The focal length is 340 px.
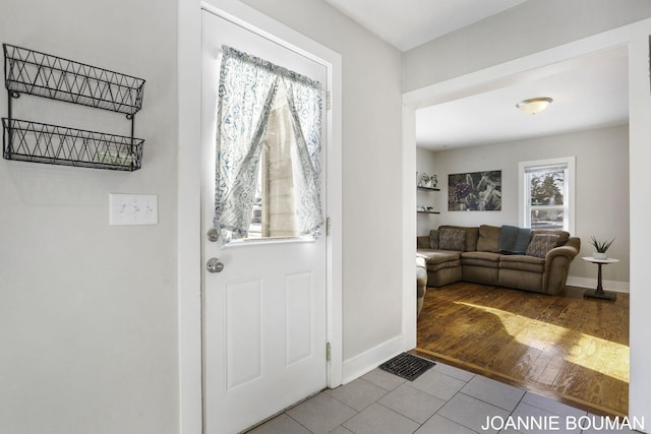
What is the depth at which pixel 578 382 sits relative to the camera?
2.26 m

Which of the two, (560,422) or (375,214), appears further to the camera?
(375,214)

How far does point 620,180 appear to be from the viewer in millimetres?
4969

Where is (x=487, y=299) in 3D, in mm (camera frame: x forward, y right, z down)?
(4566, 2188, 1111)

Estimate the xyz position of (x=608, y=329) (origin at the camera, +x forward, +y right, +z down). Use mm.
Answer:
(3307, 2767, 1103)

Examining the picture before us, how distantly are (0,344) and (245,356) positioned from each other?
962 millimetres

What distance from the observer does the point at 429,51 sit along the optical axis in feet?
8.51

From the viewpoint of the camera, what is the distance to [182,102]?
58.0 inches

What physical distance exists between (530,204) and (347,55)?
5.07m

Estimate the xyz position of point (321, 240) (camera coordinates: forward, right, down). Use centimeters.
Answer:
(213, -2, 15)

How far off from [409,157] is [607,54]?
1328 millimetres

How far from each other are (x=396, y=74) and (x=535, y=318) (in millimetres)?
3003

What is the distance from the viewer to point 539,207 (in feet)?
19.1

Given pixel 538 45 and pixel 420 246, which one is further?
pixel 420 246

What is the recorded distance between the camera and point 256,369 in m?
1.79

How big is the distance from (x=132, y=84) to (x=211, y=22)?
51 cm

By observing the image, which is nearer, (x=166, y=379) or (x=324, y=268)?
(x=166, y=379)

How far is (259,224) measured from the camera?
5.96ft

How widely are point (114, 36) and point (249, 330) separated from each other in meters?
1.43

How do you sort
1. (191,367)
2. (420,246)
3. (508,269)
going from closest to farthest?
(191,367) < (508,269) < (420,246)

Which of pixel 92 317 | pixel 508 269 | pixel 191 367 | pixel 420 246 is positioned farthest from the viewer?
pixel 420 246

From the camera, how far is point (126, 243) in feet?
4.38

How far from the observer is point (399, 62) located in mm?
2721
